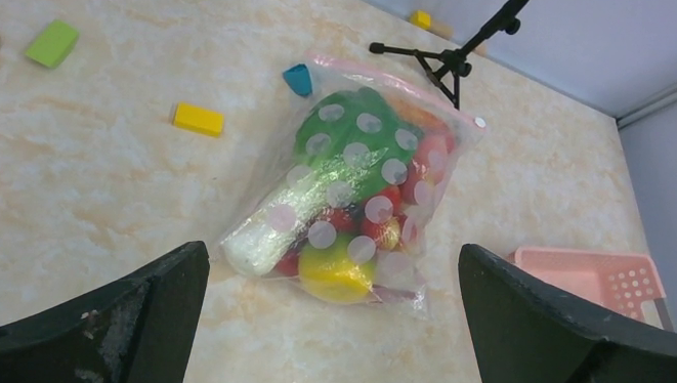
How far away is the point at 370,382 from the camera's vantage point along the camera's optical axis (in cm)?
47.3

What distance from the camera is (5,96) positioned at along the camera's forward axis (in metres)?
0.408

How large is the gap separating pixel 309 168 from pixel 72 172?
0.225 metres

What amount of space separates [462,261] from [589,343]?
0.066 metres

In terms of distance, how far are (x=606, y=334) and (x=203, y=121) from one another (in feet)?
1.508

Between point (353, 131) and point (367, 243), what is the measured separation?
0.110 m

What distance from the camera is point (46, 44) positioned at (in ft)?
1.410

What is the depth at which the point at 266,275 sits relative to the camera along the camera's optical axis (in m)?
0.458

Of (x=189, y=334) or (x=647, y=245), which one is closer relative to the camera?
(x=189, y=334)

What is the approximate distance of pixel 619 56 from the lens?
82.9 centimetres

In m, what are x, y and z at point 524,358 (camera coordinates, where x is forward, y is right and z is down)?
(0.094, 0.039, 0.036)

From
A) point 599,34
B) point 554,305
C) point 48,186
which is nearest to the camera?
point 554,305

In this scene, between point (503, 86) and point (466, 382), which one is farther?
point (503, 86)

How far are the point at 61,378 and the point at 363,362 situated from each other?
0.443 meters

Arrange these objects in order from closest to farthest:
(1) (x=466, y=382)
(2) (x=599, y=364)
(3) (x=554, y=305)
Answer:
(2) (x=599, y=364)
(3) (x=554, y=305)
(1) (x=466, y=382)

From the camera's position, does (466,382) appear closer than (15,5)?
No

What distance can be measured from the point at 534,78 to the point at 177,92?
69.1 cm

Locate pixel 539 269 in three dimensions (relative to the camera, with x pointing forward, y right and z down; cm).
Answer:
(65.4, 29.5, 11.5)

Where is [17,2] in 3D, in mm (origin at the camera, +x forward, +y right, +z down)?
(446, -330, -195)

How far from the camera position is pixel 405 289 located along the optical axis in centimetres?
43.0

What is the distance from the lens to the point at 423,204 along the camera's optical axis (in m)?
0.435

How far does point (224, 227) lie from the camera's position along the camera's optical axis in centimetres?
46.2

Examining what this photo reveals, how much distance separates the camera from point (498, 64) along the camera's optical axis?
845 mm
